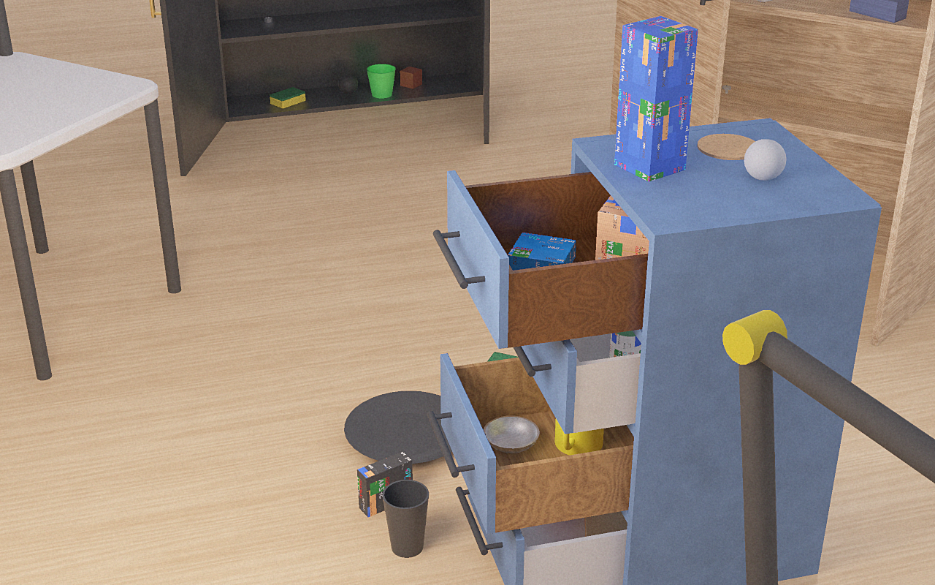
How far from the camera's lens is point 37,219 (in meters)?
2.848

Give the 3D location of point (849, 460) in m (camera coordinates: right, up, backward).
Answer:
(0.658, -0.289, -2.221)

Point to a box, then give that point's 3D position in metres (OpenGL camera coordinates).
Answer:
[540,251], at (0.104, 0.057, -1.819)

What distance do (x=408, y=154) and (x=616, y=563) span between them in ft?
5.597

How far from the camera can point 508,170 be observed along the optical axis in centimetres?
328.2

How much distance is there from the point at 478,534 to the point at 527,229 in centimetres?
45.8

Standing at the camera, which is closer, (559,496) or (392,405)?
(559,496)

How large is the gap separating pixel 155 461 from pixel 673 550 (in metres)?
0.909

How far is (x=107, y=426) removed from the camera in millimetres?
2309

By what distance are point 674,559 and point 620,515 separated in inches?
6.64

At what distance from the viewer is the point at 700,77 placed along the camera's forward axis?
2.665 meters

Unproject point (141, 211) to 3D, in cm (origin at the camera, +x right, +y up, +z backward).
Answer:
(-77.9, 19.3, -307.6)

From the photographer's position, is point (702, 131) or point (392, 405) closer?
point (702, 131)

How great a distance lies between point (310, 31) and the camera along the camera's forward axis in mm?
3514

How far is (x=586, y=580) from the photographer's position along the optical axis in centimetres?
189.0

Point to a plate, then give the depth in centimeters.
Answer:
(396, 426), 230.1 centimeters

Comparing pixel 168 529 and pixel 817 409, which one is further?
pixel 168 529

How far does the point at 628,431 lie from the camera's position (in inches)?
78.92

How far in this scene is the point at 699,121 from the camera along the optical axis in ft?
8.861
